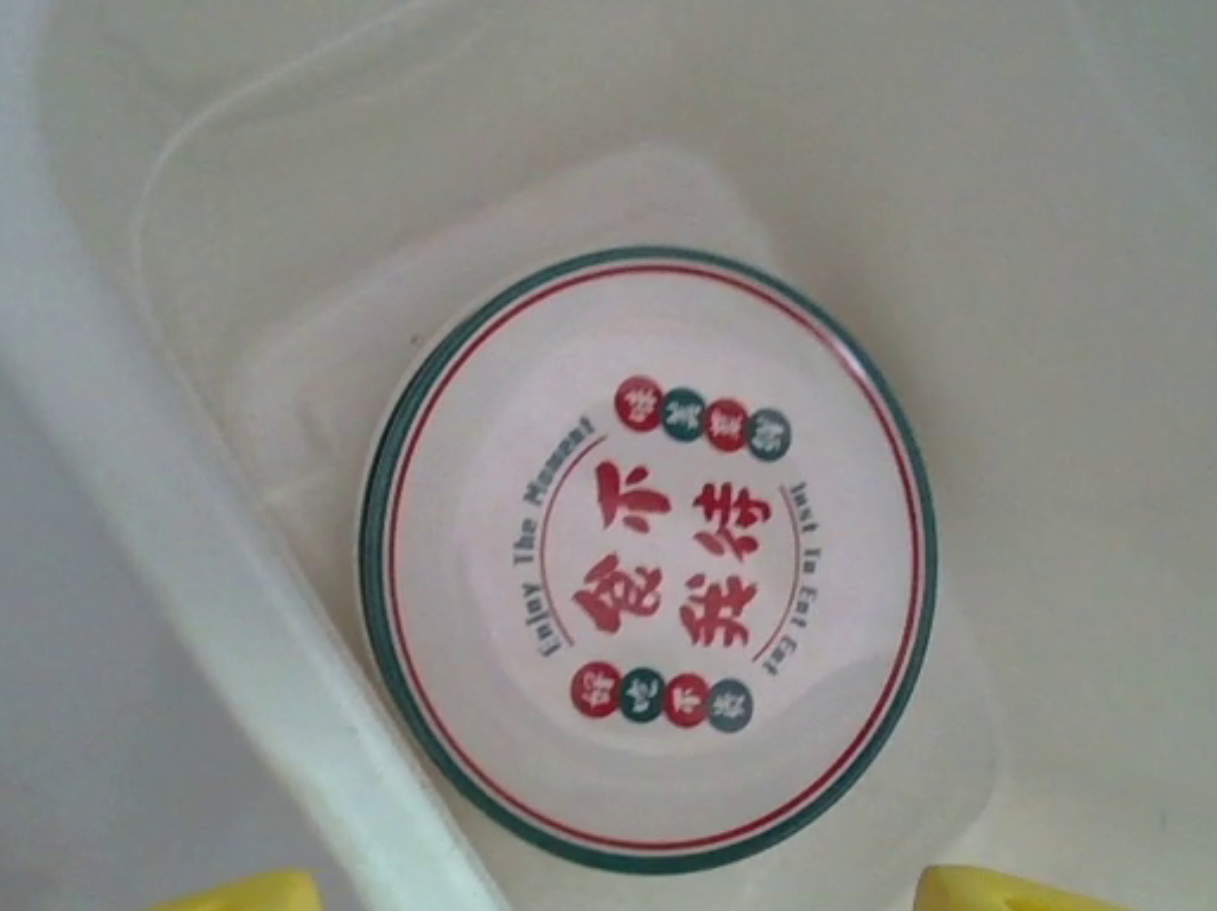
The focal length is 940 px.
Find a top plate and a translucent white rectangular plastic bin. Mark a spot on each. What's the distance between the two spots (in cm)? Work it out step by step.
Top plate: at (651, 551), depth: about 27.6 cm
Translucent white rectangular plastic bin: at (207, 219), depth: about 26.0 cm
Offset across the image: about 15.6 cm
Depth offset = 27.6 - 26.0 = 1.6 cm
Straight-line distance = sqrt(offset across the image^2 + depth offset^2) = sqrt(15.6^2 + 1.6^2) = 15.7 cm
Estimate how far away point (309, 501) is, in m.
0.27
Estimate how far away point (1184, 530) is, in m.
0.26
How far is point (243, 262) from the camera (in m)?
0.26
